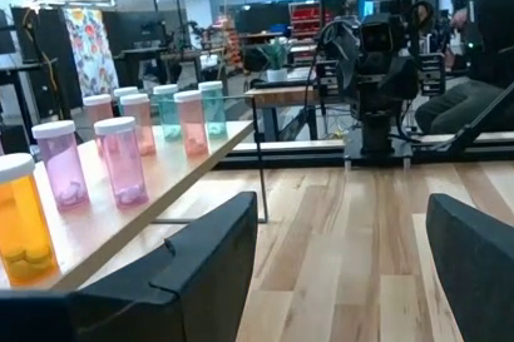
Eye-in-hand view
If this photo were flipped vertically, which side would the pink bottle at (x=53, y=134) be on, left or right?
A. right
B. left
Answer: B
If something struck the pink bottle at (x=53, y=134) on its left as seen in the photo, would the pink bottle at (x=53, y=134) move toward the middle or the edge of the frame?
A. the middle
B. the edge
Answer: A
